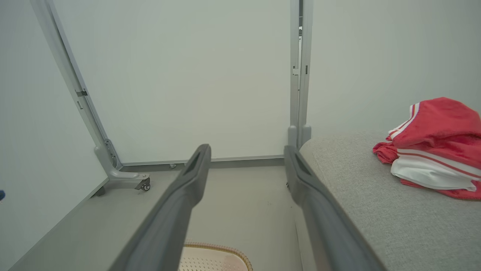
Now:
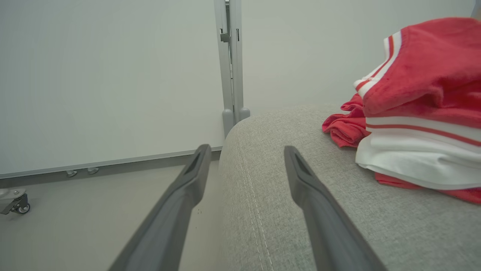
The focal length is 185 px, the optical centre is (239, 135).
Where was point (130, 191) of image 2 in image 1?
[216, 183]
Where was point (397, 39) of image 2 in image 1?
[417, 107]
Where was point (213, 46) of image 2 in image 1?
[286, 77]
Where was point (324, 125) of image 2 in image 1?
[374, 148]
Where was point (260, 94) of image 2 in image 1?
[321, 114]
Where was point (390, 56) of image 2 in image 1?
[411, 117]
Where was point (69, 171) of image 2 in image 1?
[171, 164]
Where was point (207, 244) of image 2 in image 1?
[277, 226]
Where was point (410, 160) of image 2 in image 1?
[417, 172]
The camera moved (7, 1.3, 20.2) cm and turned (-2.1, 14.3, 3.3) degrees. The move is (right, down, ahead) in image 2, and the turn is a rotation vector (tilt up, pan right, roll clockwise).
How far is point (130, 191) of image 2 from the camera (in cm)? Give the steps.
In image 1: (216, 183)
Lens distortion: small
Corrected for the turn = (216, 183) rotated by (2.1, -14.3, -3.3) degrees = (170, 181)
Parallax in x = 170 − 130 = 40 px
Pixels from centre = 170 − 239 = -69 px
Depth = (focal length × move right − pixels from centre × move ahead) ÷ parallax = (185 × 7 − (-69) × 20.2) ÷ 40 = (1295 − (-1393.8)) ÷ 40 = 2688.8 ÷ 40 = 67.2 cm
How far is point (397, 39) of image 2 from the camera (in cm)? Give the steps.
In image 1: (417, 107)
Lens distortion: too large to triangulate
Estimated depth ≈ 16.1 cm
